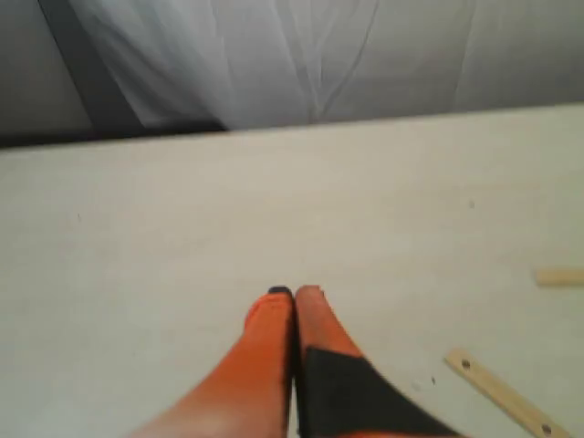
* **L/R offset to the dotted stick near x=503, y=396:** right 18.0 cm
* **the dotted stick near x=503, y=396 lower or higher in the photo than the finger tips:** lower
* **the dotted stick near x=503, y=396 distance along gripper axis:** 20.4 cm
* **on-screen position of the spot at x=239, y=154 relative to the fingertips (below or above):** above
